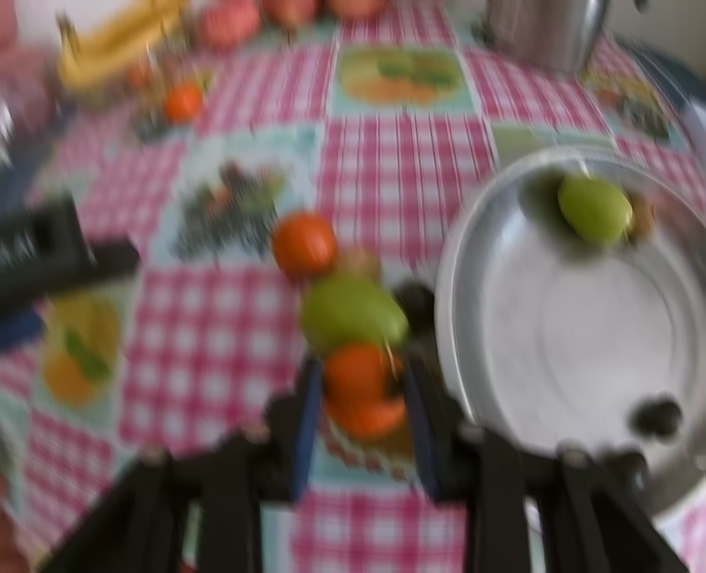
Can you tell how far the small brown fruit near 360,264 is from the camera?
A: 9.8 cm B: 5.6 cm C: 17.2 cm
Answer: C
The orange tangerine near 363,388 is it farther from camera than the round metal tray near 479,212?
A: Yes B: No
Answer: B
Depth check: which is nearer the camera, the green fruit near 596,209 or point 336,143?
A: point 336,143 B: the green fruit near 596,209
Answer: B
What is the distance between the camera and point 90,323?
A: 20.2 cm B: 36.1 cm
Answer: A
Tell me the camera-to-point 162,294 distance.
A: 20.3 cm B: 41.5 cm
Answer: A
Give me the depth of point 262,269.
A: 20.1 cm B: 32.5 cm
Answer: A
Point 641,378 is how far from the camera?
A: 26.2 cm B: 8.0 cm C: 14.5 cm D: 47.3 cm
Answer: C
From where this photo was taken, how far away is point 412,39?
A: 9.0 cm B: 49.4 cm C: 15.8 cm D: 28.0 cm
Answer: D
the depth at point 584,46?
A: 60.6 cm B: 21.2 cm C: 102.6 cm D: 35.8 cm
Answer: B
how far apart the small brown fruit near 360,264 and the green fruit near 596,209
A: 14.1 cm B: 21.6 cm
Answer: A
